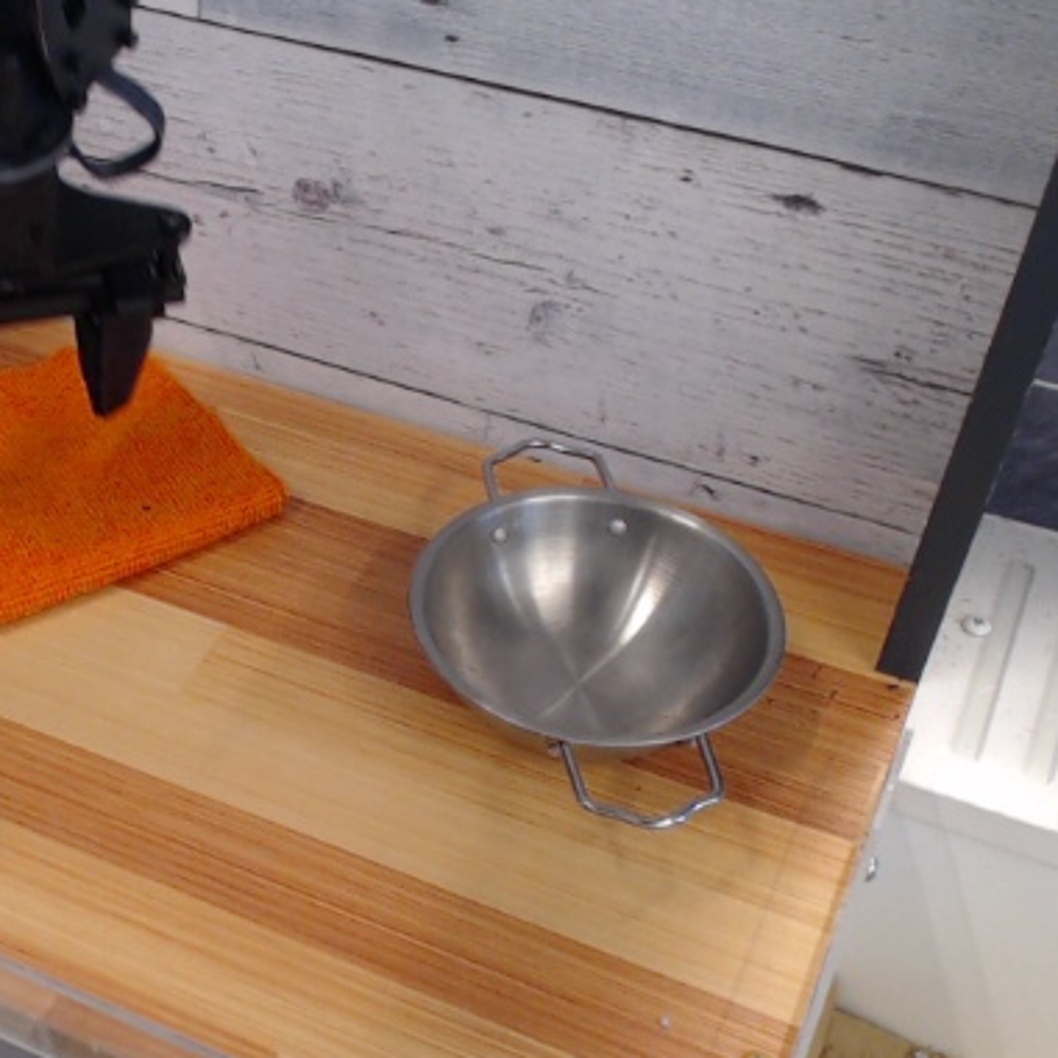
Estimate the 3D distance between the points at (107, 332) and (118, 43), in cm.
8.5
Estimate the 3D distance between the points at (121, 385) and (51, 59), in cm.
12.7
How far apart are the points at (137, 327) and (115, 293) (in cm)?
1.1
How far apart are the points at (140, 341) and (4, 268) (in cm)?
4.9
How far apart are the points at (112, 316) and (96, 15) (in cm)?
9.3
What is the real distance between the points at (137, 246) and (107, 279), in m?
0.020
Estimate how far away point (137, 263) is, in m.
0.462
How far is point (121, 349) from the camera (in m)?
0.476
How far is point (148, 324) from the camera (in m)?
0.470
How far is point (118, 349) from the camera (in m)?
0.475
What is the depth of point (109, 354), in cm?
47.6
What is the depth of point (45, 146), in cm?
40.4
